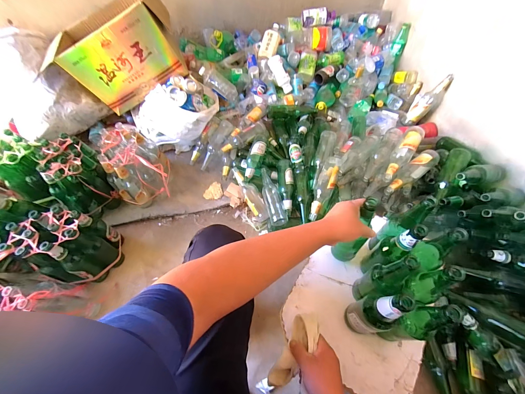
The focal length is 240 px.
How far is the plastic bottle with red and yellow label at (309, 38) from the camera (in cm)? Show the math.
Edge pixels: (287, 38), (331, 38)
Physical size ≈ 24.1 cm
Apparent size = 331 - 287 = 44 px
Distance = focal length * physical size / apparent size = 240 * 24.1 / 44 = 131.5 cm
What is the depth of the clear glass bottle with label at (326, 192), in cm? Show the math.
Edge pixels: (335, 156), (313, 221)
Physical size ≈ 26.7 cm
Apparent size = sqrt((335 - 313)^2 + (221 - 156)^2) = 69 px
Distance = focal length * physical size / apparent size = 240 * 26.7 / 69 = 92.9 cm
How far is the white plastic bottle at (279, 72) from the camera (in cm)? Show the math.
Edge pixels: (272, 56), (289, 93)
Physical size ≈ 21.6 cm
Apparent size = sqrt((289 - 272)^2 + (93 - 56)^2) = 41 px
Distance = focal length * physical size / apparent size = 240 * 21.6 / 41 = 126.4 cm
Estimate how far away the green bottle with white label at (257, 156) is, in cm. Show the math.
Edge pixels: (263, 135), (246, 181)
Physical size ≈ 21.8 cm
Apparent size = sqrt((263 - 246)^2 + (181 - 135)^2) = 49 px
Distance = focal length * physical size / apparent size = 240 * 21.8 / 49 = 106.8 cm
